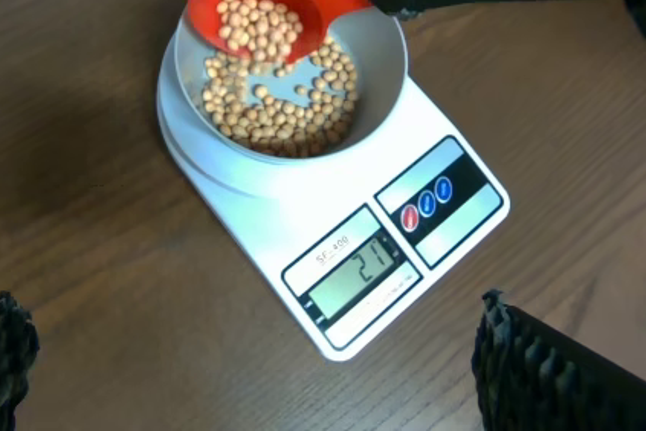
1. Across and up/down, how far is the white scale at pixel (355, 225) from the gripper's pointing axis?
2.2in right, 3.6in down
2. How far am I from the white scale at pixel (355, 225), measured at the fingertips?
8.0in
